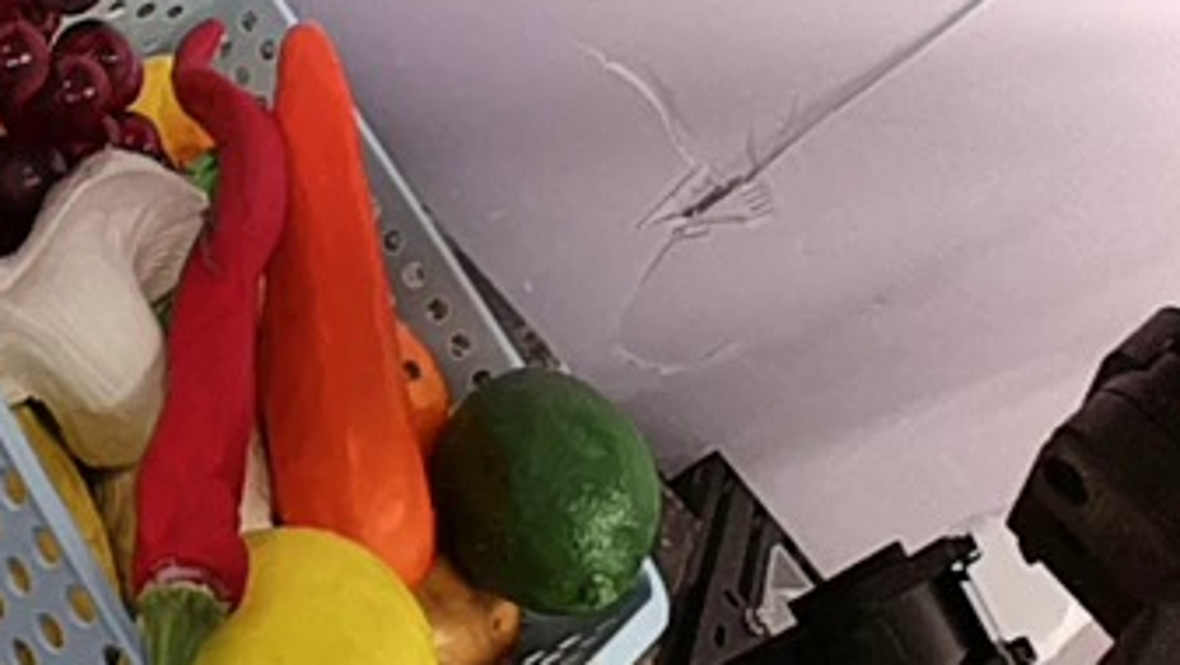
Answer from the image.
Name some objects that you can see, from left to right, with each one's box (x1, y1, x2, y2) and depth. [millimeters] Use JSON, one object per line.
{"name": "orange carrot", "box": [263, 24, 434, 584], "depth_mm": 310}
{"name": "green avocado", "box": [431, 368, 662, 616], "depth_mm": 341}

